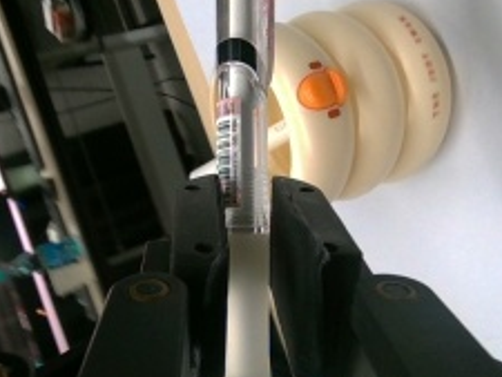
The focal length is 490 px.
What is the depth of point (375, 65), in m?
0.224
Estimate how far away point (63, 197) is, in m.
1.204
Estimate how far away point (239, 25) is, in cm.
9.5
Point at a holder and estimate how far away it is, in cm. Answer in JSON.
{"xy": [373, 90], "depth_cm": 22.2}
